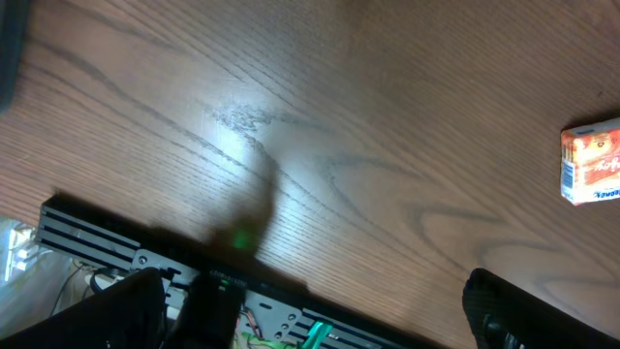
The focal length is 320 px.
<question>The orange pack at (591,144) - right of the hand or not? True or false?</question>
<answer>True.</answer>
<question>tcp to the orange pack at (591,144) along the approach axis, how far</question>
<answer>7.5 inches.</answer>
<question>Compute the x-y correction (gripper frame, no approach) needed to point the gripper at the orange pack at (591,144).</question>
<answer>Right: 9.8 inches; down: 1.0 inches.</answer>
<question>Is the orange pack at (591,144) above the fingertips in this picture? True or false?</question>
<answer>True.</answer>
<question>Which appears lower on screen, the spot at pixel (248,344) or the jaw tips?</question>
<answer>The spot at pixel (248,344).</answer>
